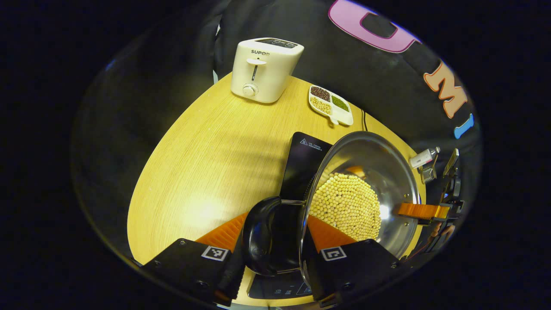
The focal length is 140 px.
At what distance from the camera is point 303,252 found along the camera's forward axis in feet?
0.251

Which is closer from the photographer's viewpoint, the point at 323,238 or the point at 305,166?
the point at 323,238

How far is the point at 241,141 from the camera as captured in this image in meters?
0.258

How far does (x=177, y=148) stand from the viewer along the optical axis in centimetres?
21.3

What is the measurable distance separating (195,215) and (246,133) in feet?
0.653

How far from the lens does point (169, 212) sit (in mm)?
158

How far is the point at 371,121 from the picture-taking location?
17.99 inches

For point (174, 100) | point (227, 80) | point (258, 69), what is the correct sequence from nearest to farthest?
point (258, 69) → point (227, 80) → point (174, 100)

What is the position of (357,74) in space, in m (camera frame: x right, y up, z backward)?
(0.295, 0.346, -0.346)

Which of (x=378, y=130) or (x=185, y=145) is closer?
(x=185, y=145)

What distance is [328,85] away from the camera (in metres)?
0.439

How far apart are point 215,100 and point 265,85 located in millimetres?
133

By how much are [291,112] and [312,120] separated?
6.1cm

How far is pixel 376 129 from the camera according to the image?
1.445ft

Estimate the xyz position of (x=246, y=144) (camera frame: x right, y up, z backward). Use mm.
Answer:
(-56, 30, -259)

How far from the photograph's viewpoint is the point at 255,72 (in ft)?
0.768

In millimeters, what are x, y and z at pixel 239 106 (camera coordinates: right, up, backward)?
(-87, 141, -301)

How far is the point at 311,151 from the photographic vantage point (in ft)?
0.745

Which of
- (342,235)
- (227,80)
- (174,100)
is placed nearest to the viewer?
(342,235)

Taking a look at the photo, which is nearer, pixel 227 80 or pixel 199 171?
pixel 199 171

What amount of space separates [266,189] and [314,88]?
397mm

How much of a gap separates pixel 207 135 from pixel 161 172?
0.405ft

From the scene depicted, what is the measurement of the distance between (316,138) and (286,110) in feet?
0.465
